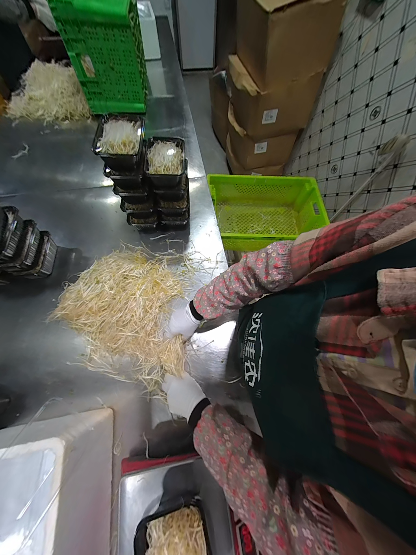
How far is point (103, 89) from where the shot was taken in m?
0.947

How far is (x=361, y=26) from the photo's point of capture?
1.032 meters

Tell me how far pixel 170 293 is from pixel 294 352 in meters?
0.441

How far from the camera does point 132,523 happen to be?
345 mm

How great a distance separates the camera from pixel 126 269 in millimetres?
597

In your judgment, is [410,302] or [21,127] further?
[21,127]

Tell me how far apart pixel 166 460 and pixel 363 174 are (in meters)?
1.709

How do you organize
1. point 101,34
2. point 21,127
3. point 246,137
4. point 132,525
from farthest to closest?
point 246,137
point 21,127
point 101,34
point 132,525

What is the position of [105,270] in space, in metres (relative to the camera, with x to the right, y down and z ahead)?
(-0.338, -0.024, 0.578)

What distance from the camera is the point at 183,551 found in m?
0.287

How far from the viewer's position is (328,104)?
1.275 meters

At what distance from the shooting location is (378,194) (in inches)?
41.58

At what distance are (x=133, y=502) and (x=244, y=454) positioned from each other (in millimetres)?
267

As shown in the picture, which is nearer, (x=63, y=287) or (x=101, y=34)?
(x=63, y=287)

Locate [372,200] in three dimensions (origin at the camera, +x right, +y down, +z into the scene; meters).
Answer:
(1.003, -0.472, 1.064)

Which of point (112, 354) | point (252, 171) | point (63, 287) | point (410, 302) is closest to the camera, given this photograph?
point (410, 302)

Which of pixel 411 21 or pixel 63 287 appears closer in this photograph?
pixel 63 287

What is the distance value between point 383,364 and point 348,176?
5.045 ft

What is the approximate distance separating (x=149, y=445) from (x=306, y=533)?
41.7 cm

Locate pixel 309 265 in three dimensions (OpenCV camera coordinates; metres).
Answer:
(0.167, -0.019, 0.287)

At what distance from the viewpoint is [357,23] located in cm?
105.9

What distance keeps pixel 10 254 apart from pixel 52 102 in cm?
107.7

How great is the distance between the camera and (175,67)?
1.279 metres
